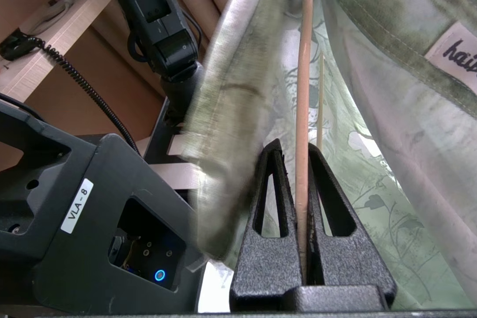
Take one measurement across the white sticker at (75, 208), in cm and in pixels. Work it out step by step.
True size ≈ 4.1 cm
Endpoints: (65, 231), (89, 180)
Size in pixels = √((89 − 65)² + (231 − 180)²) = 56 px
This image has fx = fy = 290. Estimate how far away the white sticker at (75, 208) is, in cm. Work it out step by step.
Depth = focal length × true size ÷ size in pixels = 290 × 4.1 ÷ 56 = 21.2 cm
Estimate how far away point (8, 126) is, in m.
0.198
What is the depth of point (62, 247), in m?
0.198
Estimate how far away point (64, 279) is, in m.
0.198
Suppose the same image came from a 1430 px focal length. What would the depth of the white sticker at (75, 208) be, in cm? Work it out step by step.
Depth = focal length × true size ÷ size in pixels = 1430 × 4.1 ÷ 56 = 104.7 cm
